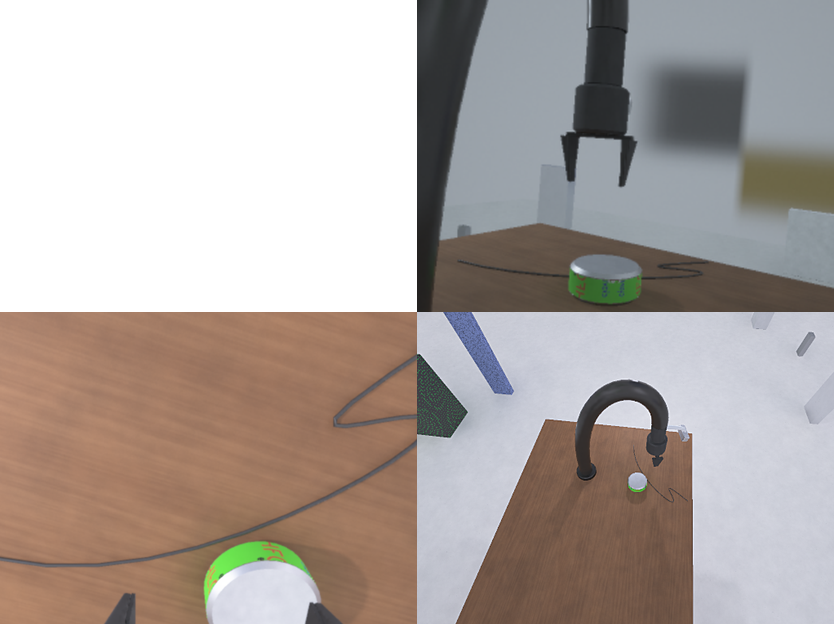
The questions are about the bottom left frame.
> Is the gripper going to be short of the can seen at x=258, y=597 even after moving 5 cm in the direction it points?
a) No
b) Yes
b) Yes
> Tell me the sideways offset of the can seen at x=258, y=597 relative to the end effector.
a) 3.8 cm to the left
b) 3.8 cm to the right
b) 3.8 cm to the right
